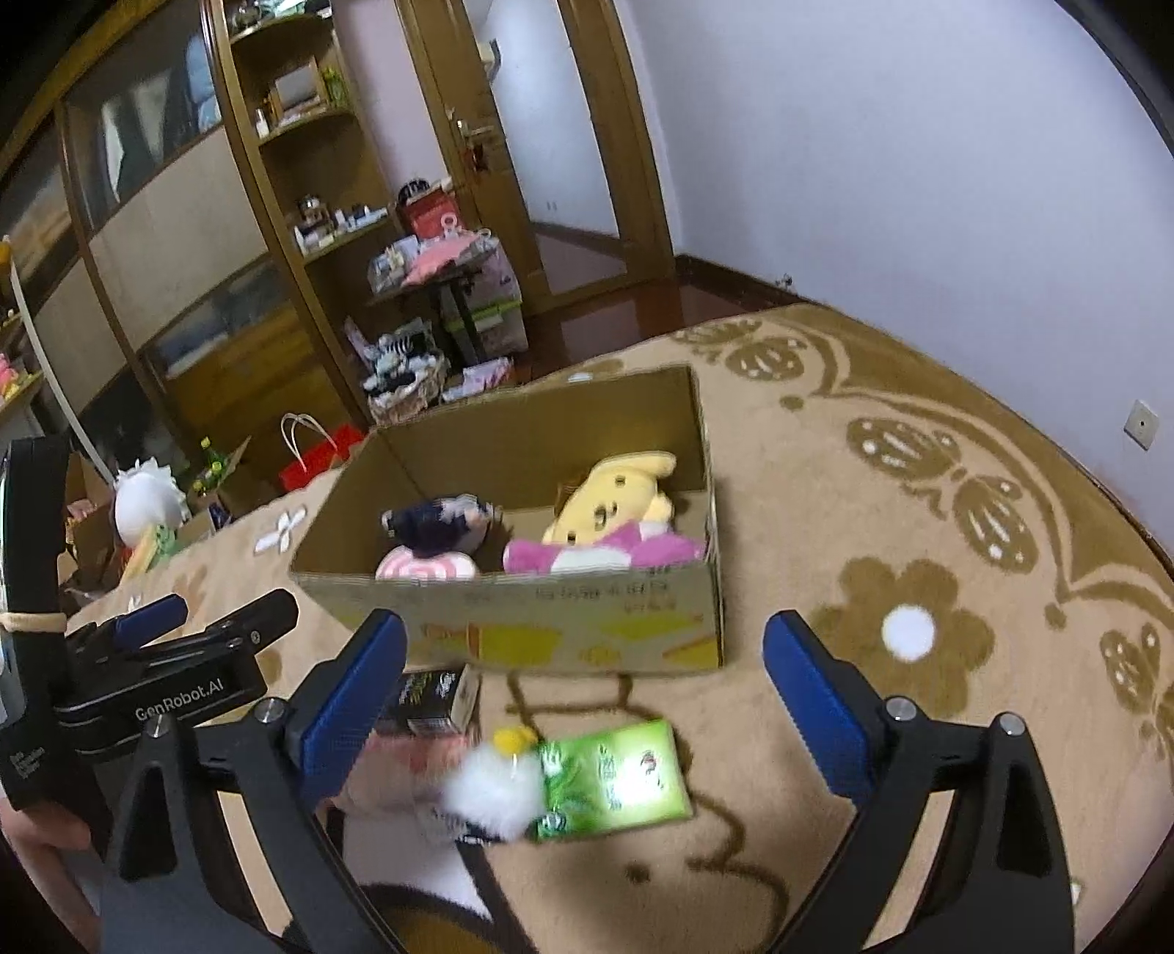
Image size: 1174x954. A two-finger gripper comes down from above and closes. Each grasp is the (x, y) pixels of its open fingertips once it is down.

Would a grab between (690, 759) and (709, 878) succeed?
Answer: No

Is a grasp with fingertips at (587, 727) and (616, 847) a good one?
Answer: Yes

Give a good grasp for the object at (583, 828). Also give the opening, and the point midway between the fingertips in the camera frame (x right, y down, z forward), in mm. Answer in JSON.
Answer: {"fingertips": [[561, 725], [576, 856]], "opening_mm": 75, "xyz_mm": [-9, 156, 195]}

